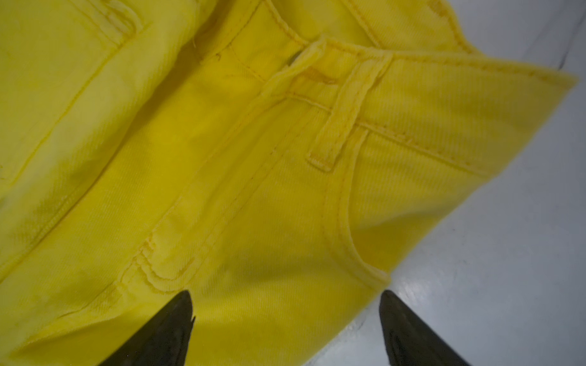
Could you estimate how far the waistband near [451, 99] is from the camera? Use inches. Somewhere near 3.3 inches.
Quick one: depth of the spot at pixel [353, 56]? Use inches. About 4.0 inches.
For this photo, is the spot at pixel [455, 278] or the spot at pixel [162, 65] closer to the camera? The spot at pixel [162, 65] is nearer.
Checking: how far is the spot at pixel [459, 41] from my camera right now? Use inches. About 4.2 inches from the camera.
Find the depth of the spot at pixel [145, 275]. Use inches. Somewhere near 4.8 inches.
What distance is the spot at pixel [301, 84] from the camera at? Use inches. The depth is 4.3 inches.
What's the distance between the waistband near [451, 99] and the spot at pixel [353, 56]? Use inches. Just about 1.8 inches.
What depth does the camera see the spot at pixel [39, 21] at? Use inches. 3.5 inches or so.
